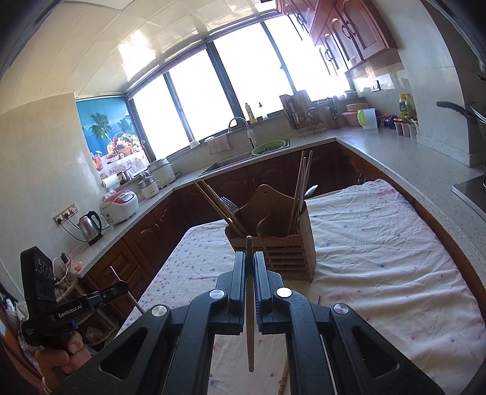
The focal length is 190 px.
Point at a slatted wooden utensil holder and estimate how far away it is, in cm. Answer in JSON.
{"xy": [289, 255], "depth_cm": 31.8}
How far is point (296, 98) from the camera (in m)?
1.39
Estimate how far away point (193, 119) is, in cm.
201.8
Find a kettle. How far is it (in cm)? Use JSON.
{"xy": [90, 229], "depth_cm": 104.3}
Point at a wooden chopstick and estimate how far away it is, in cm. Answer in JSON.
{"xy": [218, 210], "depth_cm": 36.6}
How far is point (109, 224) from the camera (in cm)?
123.0
